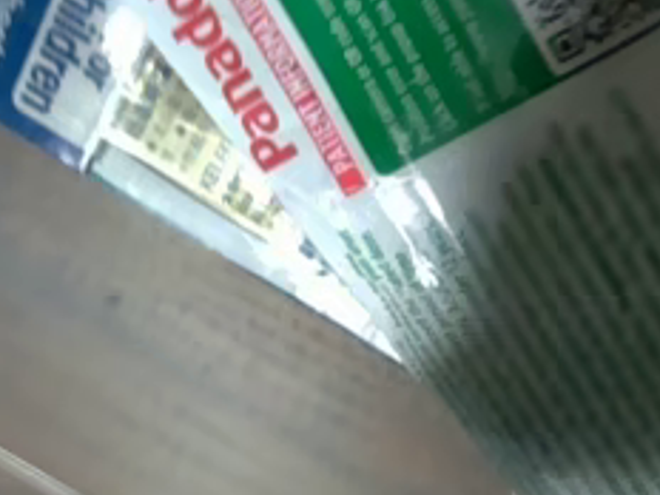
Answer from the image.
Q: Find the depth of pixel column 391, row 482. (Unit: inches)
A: 7.0 in, roughly.
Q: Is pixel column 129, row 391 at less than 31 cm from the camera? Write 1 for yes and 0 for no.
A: 1
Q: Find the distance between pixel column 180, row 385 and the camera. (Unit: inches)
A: Estimated at 7.0 in.
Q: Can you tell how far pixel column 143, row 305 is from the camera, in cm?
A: Close to 17.2 cm.
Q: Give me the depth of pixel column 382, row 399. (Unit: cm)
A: Roughly 17.0 cm from the viewpoint.
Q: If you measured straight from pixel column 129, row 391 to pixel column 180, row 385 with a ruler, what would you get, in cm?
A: ~1.1 cm
